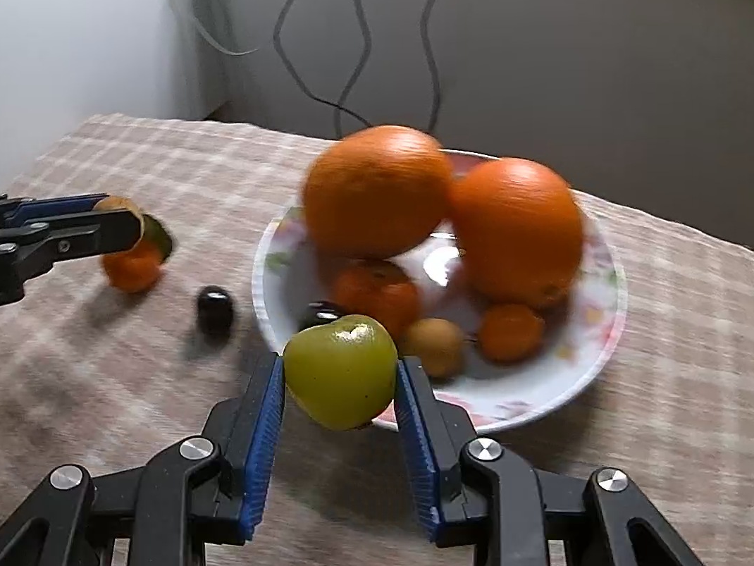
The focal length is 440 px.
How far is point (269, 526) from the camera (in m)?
0.145
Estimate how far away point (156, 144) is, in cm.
37.6
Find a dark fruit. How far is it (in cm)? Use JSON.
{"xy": [215, 303], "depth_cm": 20.8}
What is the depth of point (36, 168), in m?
0.389
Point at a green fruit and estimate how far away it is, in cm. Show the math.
Location: (340, 366)
Edges: (290, 392), (397, 357)
Size in pixels = √((397 - 290)² + (392 - 357)²) = 113 px
Physical size ≈ 3.1 cm
Depth = focal length × physical size / size in pixels = 440 × 3.1 / 113 = 12.1 cm
